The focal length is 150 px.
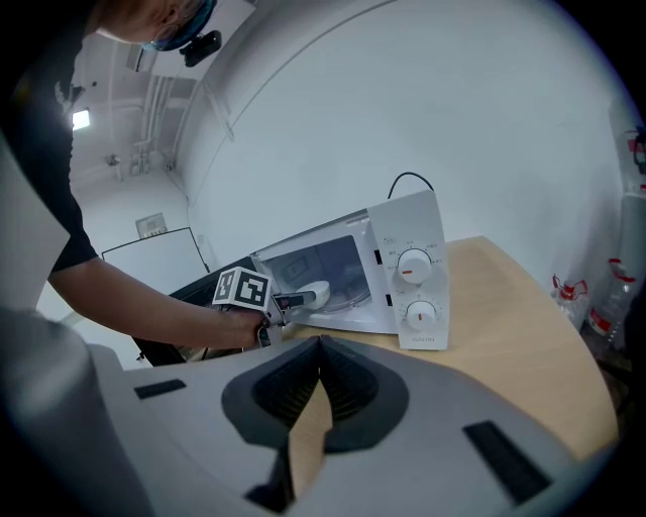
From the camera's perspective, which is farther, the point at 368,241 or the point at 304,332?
the point at 304,332

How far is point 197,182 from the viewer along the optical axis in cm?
151.9

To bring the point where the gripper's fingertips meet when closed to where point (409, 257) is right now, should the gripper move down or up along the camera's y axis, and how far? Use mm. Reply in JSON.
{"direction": "up", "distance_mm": 54}

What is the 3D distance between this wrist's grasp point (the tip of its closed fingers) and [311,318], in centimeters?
28.4

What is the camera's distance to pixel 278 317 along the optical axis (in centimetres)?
26.4

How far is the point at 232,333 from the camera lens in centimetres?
21.1

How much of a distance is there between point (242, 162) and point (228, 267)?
1.102m

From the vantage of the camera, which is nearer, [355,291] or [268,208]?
[355,291]

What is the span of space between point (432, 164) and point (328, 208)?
550 mm

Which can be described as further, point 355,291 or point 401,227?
point 355,291

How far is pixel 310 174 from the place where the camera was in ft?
2.581

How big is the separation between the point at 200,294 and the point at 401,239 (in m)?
0.395

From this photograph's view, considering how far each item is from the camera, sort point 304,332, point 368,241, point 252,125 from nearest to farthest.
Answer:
point 368,241
point 304,332
point 252,125

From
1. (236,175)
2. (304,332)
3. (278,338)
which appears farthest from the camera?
(236,175)

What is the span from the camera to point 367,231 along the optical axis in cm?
20.9

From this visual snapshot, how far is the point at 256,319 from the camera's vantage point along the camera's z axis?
244 mm

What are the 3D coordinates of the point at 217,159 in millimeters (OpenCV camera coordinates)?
(-1012, -969, 1151)

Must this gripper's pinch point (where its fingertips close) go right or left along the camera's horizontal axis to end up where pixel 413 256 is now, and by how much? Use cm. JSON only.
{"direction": "right", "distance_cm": 10.6}

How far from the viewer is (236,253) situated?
1.550m

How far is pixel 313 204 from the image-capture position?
0.857 meters

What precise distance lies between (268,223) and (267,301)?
3.185ft

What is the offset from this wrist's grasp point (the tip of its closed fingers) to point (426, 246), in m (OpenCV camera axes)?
(0.122, -0.066, 0.041)

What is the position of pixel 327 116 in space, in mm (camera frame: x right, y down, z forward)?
(30, -722, 607)

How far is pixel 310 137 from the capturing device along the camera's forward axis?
2.287ft

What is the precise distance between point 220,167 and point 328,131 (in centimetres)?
115.3

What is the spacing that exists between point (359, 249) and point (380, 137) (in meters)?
0.648

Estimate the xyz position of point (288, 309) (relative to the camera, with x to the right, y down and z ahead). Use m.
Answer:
(-0.066, 0.101, 0.290)
